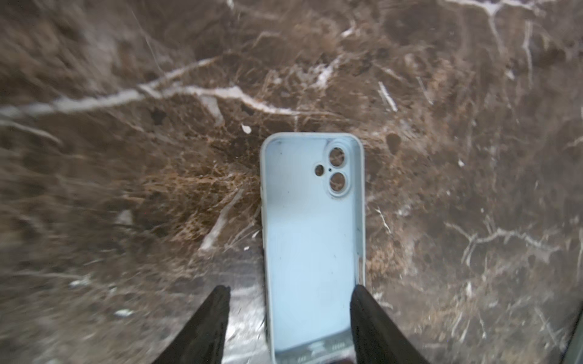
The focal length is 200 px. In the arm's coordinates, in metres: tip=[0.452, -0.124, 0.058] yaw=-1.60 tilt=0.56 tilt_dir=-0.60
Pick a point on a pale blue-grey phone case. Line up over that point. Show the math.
Pale blue-grey phone case: at (312, 216)
Going straight down, the gripper lands at: (265, 264)
Offset right in the picture ≈ 0.034 m
Offset up in the picture ≈ 0.028 m
Picture right, in the arm's axes = (cos(yaw), sin(yaw)) = (cos(-1.60), sin(-1.60)) = (-0.029, -1.000)
Picture up, in the arm's axes = (-sin(yaw), cos(yaw)) = (1.000, -0.029)
Move = offset right * picture right + offset up * picture up = 0.034 * (-0.029, -1.000) + 0.028 * (1.000, -0.029) = (0.027, -0.035) m
Goal = tip + move = (0.452, -0.124) + (0.027, -0.035) = (0.479, -0.159) m
Distance to move = sqrt(0.027^2 + (-0.035)^2) = 0.044 m
Lined up before moving (within 0.02 m)? 0.044 >= 0.02, so no
